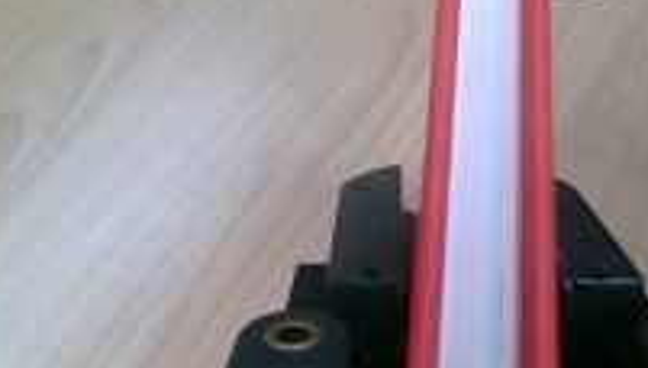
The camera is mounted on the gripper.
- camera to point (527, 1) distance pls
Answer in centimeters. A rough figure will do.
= 9
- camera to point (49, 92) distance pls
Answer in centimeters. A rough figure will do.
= 30
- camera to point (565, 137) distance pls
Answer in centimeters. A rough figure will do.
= 38
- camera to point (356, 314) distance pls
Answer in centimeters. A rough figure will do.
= 8
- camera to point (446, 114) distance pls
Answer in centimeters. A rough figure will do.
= 9
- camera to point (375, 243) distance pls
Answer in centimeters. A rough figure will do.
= 9
